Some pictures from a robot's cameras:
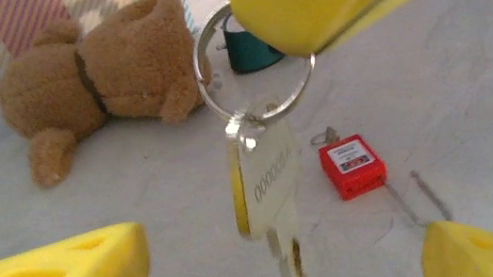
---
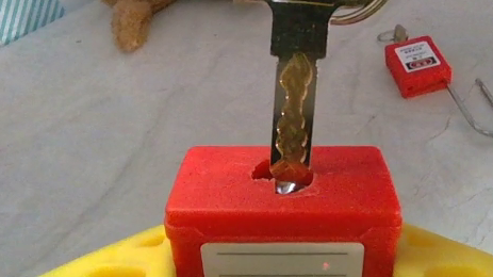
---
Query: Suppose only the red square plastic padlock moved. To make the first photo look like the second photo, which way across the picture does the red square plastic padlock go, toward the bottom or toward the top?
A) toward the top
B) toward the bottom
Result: A
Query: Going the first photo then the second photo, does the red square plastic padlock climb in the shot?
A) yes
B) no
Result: A
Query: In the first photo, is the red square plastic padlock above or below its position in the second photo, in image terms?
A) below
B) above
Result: A
